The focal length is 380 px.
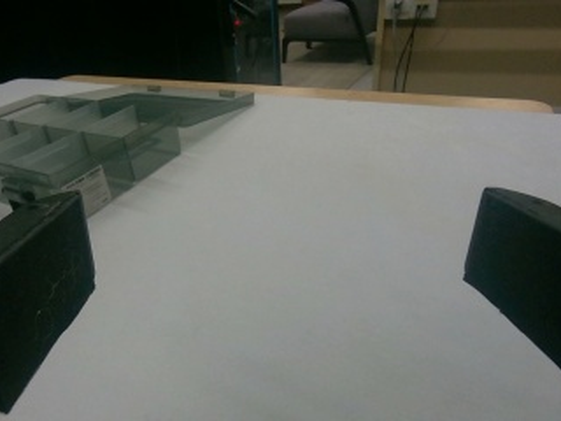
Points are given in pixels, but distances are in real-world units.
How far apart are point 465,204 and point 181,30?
1393mm

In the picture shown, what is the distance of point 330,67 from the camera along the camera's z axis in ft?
10.747

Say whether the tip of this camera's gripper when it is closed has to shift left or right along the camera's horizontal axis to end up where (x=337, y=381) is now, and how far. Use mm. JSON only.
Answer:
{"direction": "right", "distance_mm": 22}

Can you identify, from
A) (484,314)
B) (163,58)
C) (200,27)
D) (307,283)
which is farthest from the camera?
(200,27)

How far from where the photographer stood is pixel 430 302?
7.32 inches

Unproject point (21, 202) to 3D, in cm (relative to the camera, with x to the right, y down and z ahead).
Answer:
(-17.6, -0.5, 24.5)

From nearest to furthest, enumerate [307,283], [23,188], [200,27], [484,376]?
[484,376], [307,283], [23,188], [200,27]

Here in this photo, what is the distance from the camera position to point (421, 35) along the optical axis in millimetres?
1384

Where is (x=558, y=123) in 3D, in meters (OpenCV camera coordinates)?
(0.236, -0.074, 0.342)

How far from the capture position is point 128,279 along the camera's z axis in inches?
8.26

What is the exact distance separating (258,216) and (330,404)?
13.4 cm

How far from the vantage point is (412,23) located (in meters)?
1.381

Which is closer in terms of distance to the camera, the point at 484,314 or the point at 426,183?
the point at 484,314

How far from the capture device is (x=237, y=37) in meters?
1.686

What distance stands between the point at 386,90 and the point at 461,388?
152.5 centimetres

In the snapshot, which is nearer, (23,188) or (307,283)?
(307,283)

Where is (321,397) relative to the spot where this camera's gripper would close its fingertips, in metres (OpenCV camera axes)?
(0.016, 0.066, 0.037)

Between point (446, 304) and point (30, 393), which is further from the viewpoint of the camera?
point (446, 304)

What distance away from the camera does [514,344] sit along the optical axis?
165 millimetres

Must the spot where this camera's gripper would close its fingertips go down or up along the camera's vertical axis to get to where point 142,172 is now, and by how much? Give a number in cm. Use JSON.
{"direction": "up", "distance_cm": 3.7}

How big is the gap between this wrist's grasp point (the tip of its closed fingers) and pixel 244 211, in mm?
152

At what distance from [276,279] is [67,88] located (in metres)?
0.543

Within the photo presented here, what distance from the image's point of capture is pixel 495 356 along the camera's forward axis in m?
0.160

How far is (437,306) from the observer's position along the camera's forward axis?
0.184m

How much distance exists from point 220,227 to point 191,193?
0.052m

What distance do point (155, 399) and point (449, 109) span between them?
1.203ft

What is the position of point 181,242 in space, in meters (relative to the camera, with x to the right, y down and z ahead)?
(-0.063, 0.020, 0.236)
